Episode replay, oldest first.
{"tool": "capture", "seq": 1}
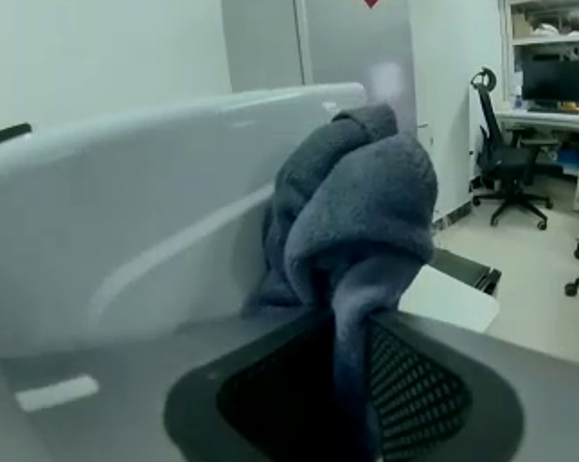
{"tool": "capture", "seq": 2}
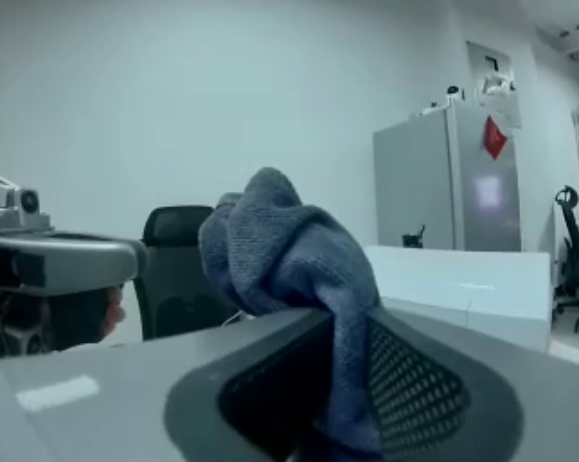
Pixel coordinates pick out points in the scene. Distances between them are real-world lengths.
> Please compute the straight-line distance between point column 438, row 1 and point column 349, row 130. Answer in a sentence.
The direct distance between point column 438, row 1 and point column 349, row 130 works out to 1.28m.
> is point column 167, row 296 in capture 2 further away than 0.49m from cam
Yep.
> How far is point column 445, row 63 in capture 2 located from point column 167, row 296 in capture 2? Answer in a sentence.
The Euclidean distance from point column 445, row 63 in capture 2 to point column 167, row 296 in capture 2 measures 2.12m.
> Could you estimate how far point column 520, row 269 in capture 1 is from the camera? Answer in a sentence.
The estimated depth of point column 520, row 269 in capture 1 from the camera is 1.20m.
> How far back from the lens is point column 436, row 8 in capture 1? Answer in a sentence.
Along the camera's viewing axis, point column 436, row 8 in capture 1 is 1.08m out.
